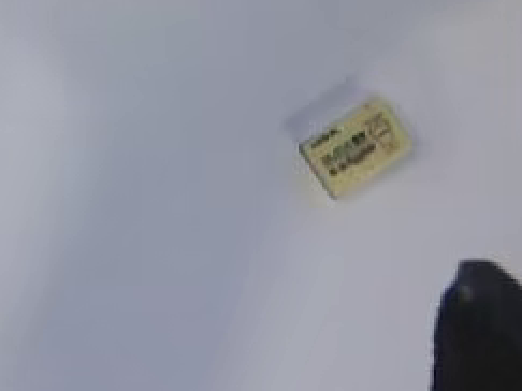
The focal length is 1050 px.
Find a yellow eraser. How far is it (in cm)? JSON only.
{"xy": [366, 140], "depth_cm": 35.2}
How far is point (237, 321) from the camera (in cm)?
35.1
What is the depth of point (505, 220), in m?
0.360
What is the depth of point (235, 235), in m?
0.356
